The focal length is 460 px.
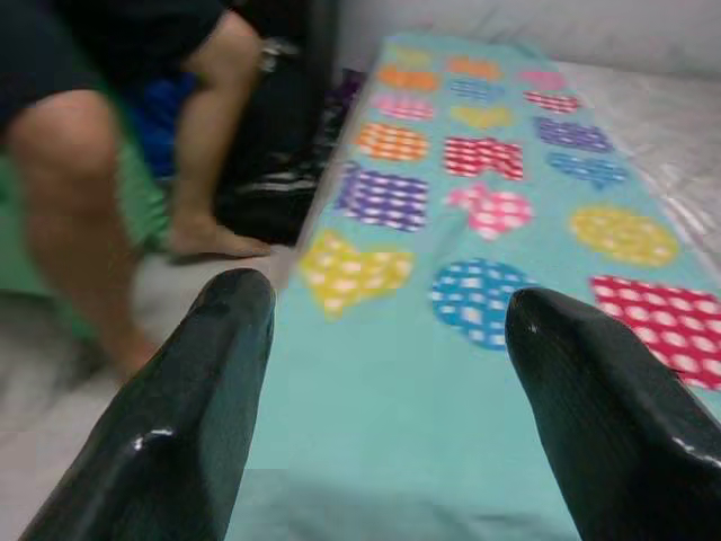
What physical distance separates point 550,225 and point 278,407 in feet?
1.369

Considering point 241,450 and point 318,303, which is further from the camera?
point 318,303

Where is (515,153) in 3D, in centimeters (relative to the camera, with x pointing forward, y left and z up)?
(74.6, -25.0, 18.8)

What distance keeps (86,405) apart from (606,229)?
2.903 feet

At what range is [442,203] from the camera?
23.43 inches

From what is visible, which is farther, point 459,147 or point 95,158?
point 459,147

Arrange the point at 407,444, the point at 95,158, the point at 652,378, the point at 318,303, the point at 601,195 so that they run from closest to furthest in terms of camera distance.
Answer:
the point at 652,378 < the point at 407,444 < the point at 318,303 < the point at 95,158 < the point at 601,195

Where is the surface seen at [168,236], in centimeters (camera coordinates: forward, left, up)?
(99.2, 42.3, 7.1)

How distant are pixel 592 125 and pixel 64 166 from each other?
0.895 m

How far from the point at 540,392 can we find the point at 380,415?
0.268 m

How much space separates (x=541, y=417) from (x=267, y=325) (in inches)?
2.24

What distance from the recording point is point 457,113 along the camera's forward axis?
859 millimetres

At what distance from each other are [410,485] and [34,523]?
28.3 cm

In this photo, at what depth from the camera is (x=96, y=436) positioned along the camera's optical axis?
5.7 centimetres

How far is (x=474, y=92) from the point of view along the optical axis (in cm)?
96.2

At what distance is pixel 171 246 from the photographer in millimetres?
1006

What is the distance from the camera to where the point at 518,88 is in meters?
1.029

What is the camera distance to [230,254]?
107.9 cm

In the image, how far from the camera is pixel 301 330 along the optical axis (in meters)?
0.396

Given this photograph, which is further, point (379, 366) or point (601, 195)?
point (601, 195)

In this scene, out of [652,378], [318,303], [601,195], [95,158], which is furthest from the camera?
[601,195]

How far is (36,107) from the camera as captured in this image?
0.489 meters

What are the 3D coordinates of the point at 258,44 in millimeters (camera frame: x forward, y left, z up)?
(871, 200, 429)
